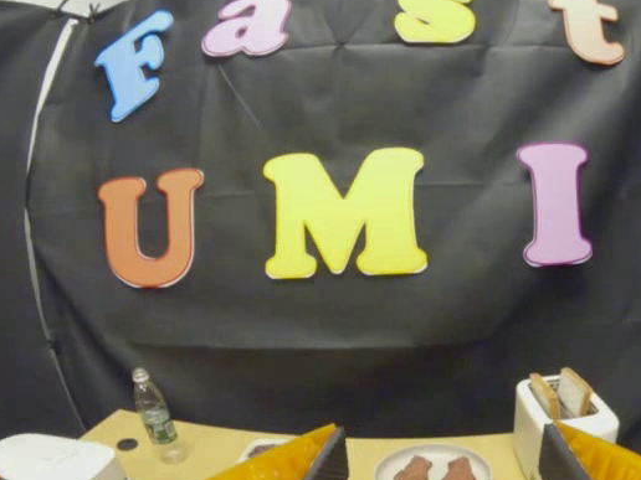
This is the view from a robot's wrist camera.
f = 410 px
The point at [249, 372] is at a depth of 0.869 m.
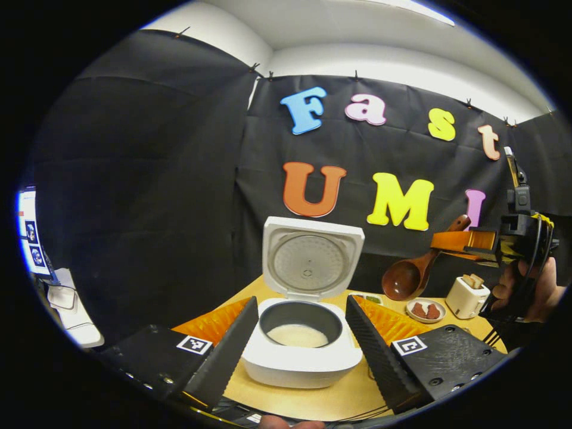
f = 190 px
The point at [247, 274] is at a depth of 1.046 m.
